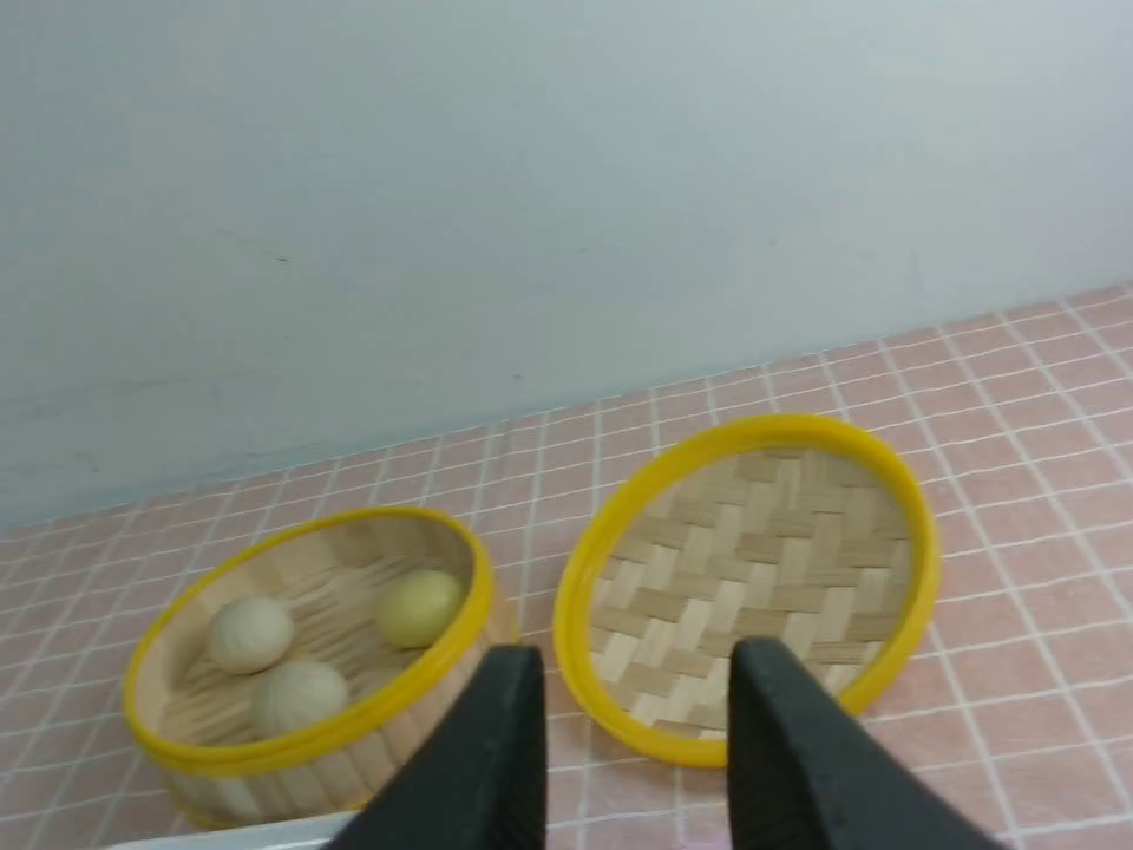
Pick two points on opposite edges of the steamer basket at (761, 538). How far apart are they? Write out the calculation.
True size ≈ 22.0 cm
Opposite edges: (561, 659), (929, 513)
Apparent size = √((929 − 561)² + (659 − 513)²) = 396 px
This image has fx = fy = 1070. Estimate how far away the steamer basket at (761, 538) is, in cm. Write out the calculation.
Depth = focal length × true size ÷ apparent size = 1070 × 22.0 ÷ 396 = 59.4 cm
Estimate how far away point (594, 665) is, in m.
0.617
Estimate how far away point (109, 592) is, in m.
0.889
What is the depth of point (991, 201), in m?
0.833
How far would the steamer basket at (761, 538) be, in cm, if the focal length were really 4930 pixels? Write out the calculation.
Depth = focal length × true size ÷ apparent size = 4930 × 22.0 ÷ 396 = 273.9 cm
